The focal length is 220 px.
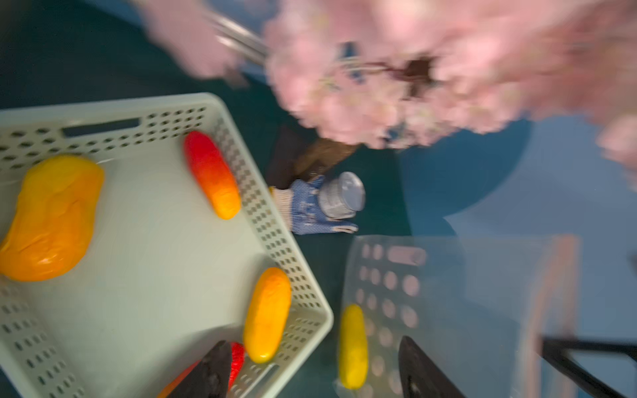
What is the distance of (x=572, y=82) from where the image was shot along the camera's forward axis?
16.0cm

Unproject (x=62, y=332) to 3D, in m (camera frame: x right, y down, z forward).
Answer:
(-0.249, 0.106, 0.218)

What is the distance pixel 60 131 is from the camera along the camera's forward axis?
211mm

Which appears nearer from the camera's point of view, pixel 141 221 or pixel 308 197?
pixel 141 221

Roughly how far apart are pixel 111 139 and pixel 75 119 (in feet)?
0.181

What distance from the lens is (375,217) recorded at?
559 mm

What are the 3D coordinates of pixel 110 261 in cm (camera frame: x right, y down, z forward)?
(-23.0, 4.7, 25.1)

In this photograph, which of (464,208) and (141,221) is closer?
(141,221)

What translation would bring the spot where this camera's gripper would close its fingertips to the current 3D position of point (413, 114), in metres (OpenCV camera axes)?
(0.097, -0.143, 0.123)

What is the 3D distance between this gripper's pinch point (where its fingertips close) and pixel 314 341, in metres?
0.222

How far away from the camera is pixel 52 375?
0.208 m

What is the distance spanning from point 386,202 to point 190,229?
47.3cm

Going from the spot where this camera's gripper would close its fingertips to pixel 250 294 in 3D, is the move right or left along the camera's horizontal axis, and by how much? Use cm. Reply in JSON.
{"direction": "left", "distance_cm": 9.6}

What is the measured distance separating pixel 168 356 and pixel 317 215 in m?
0.290

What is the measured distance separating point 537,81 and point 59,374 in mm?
481

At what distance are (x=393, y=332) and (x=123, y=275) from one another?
0.354m

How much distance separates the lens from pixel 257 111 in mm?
414

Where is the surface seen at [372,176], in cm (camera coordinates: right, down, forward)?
(15.2, -9.6, 58.7)

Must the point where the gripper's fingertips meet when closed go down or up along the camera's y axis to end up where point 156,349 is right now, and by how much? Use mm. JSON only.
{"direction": "down", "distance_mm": 93}

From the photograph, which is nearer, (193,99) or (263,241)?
(193,99)

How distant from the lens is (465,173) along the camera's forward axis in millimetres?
568

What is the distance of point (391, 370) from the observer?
31.1 centimetres

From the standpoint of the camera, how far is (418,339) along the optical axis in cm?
28.9

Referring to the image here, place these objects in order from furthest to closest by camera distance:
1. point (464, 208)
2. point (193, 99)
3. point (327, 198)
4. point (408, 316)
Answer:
1. point (464, 208)
2. point (327, 198)
3. point (408, 316)
4. point (193, 99)

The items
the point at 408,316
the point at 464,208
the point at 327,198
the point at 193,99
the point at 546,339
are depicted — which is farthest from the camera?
the point at 464,208

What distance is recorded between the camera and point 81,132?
0.232 metres

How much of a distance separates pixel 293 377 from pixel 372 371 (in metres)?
0.123
